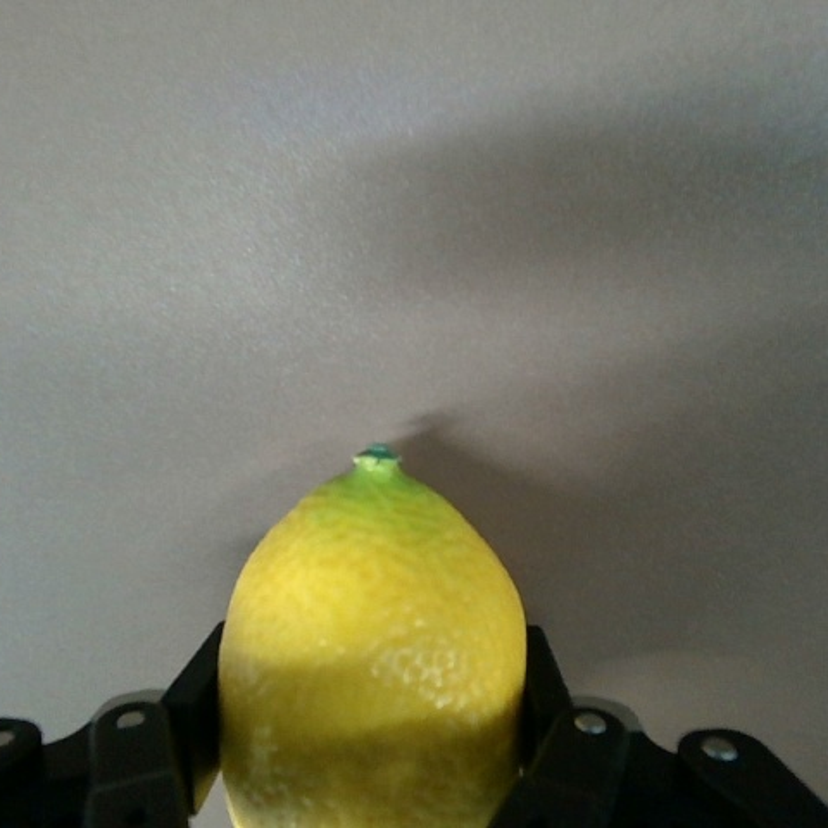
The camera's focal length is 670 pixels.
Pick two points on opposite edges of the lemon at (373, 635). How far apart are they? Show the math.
True size ~ 5.7 cm
Endpoints: (223, 635), (525, 635)
Size in pixels = 525 - 223 = 302 px
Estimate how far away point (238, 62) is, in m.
0.14
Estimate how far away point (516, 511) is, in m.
0.16
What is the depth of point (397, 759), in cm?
10.9
